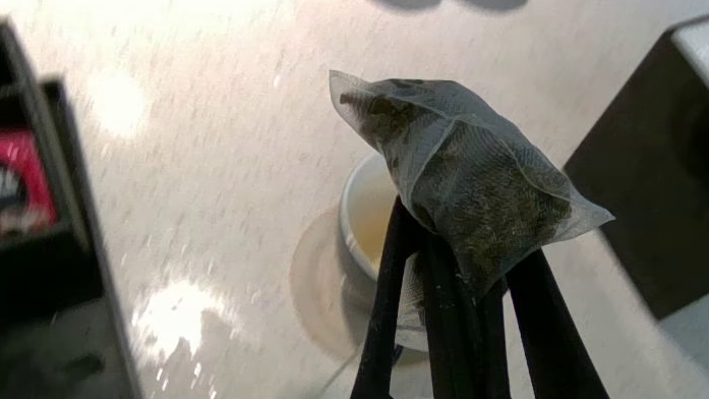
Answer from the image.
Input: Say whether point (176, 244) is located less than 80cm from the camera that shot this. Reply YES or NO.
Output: YES
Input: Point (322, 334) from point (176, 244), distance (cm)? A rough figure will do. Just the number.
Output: 11
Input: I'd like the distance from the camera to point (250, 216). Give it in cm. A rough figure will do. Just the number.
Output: 44
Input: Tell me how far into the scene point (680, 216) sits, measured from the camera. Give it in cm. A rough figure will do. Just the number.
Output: 38
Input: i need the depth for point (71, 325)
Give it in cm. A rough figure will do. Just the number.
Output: 39
